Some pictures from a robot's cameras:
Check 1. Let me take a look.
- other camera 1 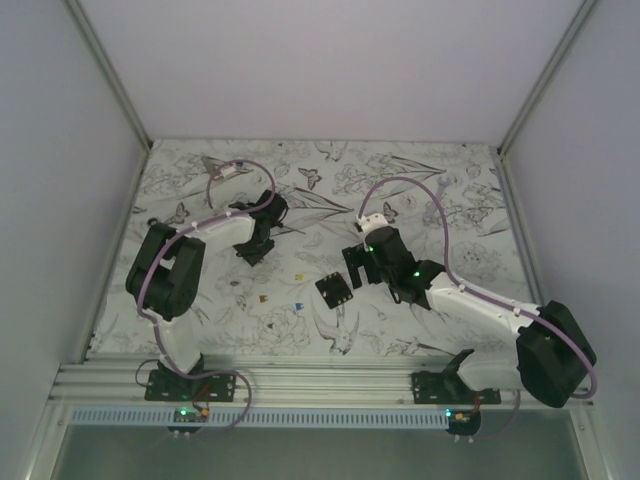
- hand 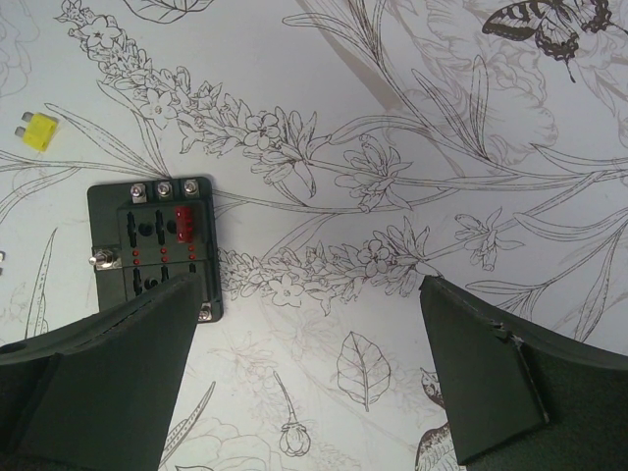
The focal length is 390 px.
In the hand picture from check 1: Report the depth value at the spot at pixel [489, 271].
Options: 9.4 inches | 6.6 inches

9.4 inches

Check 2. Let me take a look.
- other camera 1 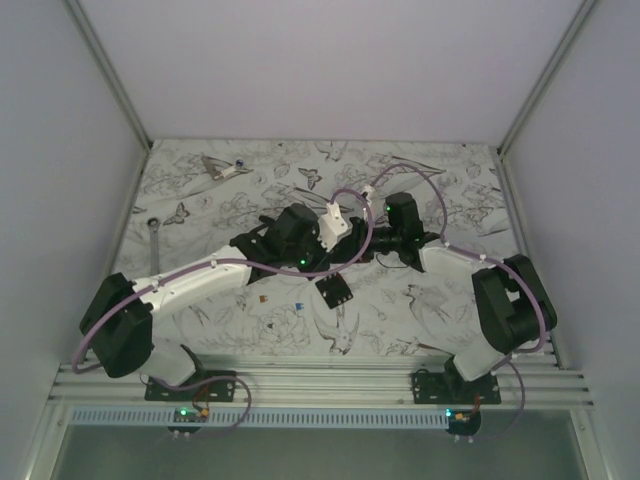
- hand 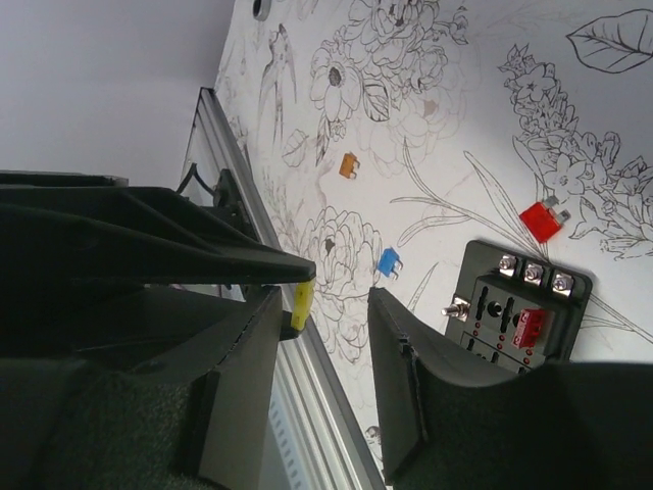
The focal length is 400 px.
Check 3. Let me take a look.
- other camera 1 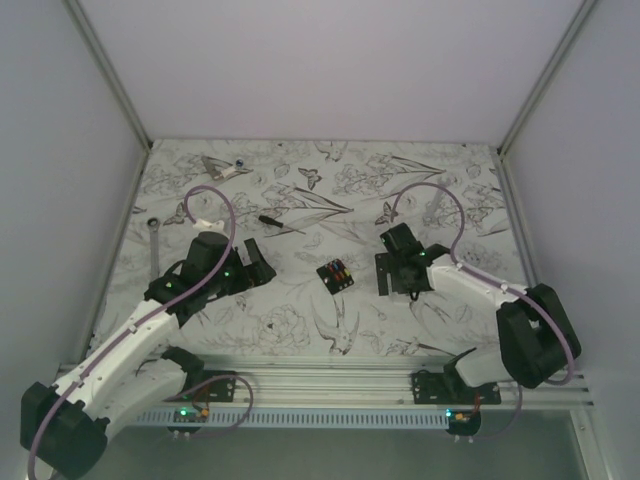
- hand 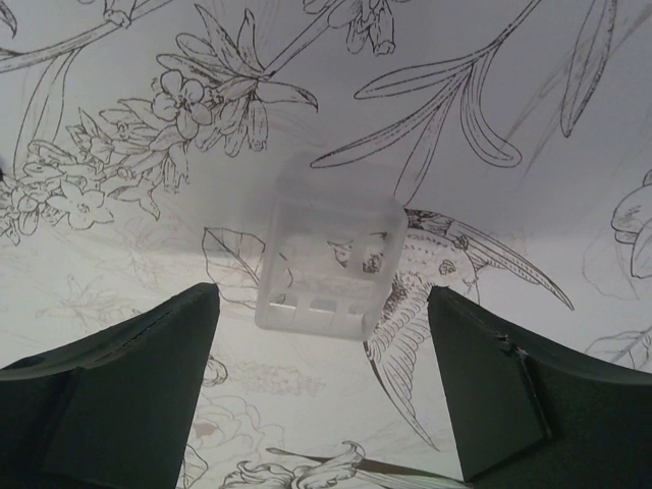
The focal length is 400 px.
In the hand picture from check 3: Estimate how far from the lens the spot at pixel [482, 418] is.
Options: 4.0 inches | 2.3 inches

4.0 inches

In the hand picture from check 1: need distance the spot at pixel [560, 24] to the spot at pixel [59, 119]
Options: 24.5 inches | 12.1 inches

12.1 inches

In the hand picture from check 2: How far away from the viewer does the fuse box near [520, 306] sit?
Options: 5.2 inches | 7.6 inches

7.6 inches

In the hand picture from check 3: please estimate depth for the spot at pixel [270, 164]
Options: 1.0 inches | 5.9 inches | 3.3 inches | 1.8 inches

5.9 inches

